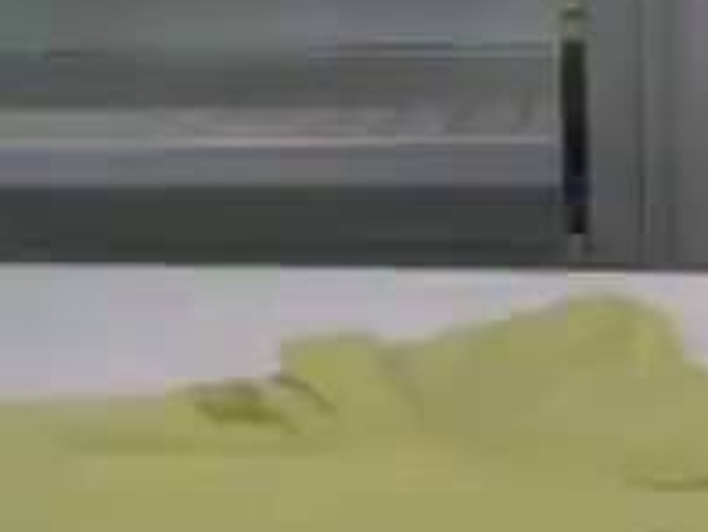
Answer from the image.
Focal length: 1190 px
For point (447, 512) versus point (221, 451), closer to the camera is point (447, 512).
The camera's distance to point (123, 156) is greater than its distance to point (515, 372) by 64 centimetres.
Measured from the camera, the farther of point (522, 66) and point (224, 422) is point (522, 66).
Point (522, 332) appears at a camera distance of 46 centimetres.
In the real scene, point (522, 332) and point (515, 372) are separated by 3 centimetres, point to point.
